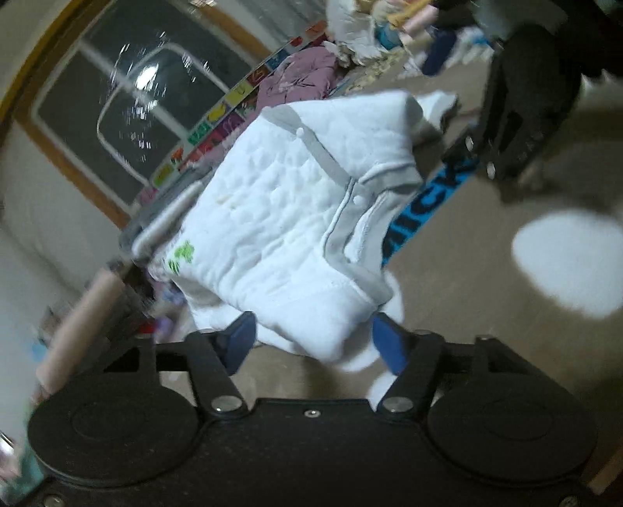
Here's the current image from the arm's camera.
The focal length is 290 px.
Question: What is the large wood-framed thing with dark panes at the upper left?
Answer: It is a window.

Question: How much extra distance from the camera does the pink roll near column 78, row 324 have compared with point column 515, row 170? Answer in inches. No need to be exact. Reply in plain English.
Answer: Close to 9 inches.

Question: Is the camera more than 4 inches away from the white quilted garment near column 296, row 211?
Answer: yes

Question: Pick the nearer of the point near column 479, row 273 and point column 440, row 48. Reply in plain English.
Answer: Looks like the point near column 479, row 273.

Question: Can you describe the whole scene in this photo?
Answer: The tilted view shows a cluttered room, with a white item with grey trim lying on a brown surface that has white and blue patterns. Piles of cloth and other things sit behind it, below a wood-framed window that looks dark. Black gripper parts with blue tips fill the bottom edge, and another black device reaches in at the upper right.

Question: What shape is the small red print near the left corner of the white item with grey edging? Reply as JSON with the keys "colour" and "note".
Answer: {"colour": "green", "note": "The small print is green, not red, and it looks like a little plant or clover."}

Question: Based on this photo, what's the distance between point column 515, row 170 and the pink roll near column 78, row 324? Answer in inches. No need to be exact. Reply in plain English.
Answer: It comes to 21 inches.

